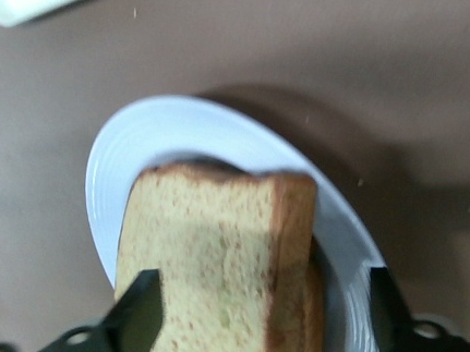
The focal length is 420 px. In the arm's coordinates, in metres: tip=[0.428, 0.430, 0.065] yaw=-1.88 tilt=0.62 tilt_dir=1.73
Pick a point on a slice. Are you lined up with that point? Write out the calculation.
Slice: at (224, 234)
Spot straight below the gripper: (271, 274)
Error right in the picture ≈ -0.027 m
Error up in the picture ≈ 0.006 m
Picture right, in the arm's axes = (cos(yaw), sin(yaw)) = (cos(-1.88), sin(-1.88)) = (-0.304, -0.953)
Picture up, in the arm's axes = (-sin(yaw), cos(yaw)) = (0.953, -0.304)
Move = error right · picture right + error up · picture up = -0.027 · (-0.304, -0.953) + 0.006 · (0.953, -0.304) = (0.014, 0.024) m
New position = tip + move = (0.428, 0.430) + (0.014, 0.024) = (0.442, 0.454) m
Distance to move = √(0.014² + 0.024²) = 0.028 m
Lined up (within 0.02 m)? 0.028 ≥ 0.02, so no
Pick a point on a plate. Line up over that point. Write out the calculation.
Plate: at (158, 130)
Spot straight below the gripper: (271, 274)
Error right in the picture ≈ -0.092 m
Error up in the picture ≈ 0.032 m
Picture right, in the arm's axes = (cos(yaw), sin(yaw)) = (cos(-1.88), sin(-1.88)) = (-0.304, -0.953)
Picture up, in the arm's axes = (-sin(yaw), cos(yaw)) = (0.953, -0.304)
Move = error right · picture right + error up · picture up = -0.092 · (-0.304, -0.953) + 0.032 · (0.953, -0.304) = (0.058, 0.078) m
New position = tip + move = (0.428, 0.430) + (0.058, 0.078) = (0.486, 0.508) m
Distance to move = √(0.058² + 0.078²) = 0.097 m
Lined up to begin with (within 0.02 m)? 0.097 ≥ 0.02, so no
